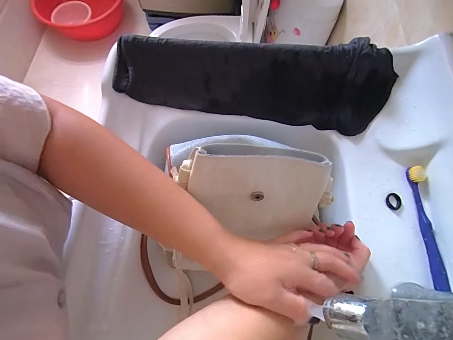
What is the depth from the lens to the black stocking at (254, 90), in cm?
36.0
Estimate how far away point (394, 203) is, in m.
0.316
